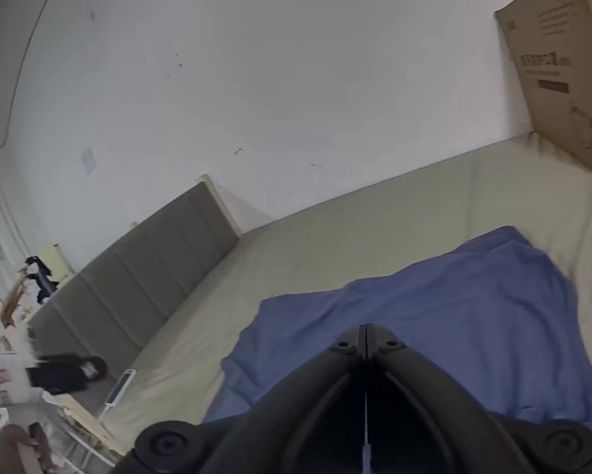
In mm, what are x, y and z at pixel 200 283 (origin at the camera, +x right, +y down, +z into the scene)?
(-425, 206, 1222)

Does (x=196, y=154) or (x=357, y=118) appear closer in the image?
(x=357, y=118)

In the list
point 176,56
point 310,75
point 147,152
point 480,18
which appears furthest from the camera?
point 147,152

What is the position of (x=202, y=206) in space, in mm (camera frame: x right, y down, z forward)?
(-476, -144, 1395)

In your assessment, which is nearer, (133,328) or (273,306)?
(273,306)

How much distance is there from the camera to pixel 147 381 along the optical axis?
0.730 m

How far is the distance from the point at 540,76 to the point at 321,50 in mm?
813

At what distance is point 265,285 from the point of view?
33.51 inches

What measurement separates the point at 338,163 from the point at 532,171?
2.563 feet

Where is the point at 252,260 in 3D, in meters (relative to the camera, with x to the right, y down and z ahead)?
(-0.171, 0.092, 1.117)

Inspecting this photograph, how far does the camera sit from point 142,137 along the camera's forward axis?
1539mm

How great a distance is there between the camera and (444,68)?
821mm

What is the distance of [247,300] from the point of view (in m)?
0.838

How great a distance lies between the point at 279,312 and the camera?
0.675 meters

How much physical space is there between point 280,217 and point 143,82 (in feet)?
3.670

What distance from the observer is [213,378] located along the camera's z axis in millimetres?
591

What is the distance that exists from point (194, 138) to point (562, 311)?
5.168 feet

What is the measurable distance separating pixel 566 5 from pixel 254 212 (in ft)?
4.910

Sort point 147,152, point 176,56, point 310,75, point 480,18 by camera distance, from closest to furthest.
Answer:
point 480,18 < point 310,75 < point 176,56 < point 147,152

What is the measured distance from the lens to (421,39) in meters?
0.796

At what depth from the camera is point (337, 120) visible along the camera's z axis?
1.087m

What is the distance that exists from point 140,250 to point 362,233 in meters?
0.868

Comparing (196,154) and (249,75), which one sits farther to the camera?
(196,154)
